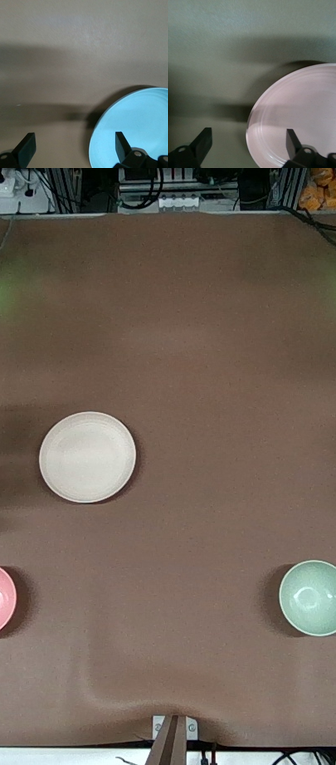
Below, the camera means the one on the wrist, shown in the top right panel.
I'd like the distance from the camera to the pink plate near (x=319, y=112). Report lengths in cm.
18.8
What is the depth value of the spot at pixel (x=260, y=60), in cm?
17.2
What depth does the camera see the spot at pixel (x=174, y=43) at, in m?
0.172
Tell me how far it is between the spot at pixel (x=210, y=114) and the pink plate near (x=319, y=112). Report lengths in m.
0.159
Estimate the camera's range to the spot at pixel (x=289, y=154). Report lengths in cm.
13.1
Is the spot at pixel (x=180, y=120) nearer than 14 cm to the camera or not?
No
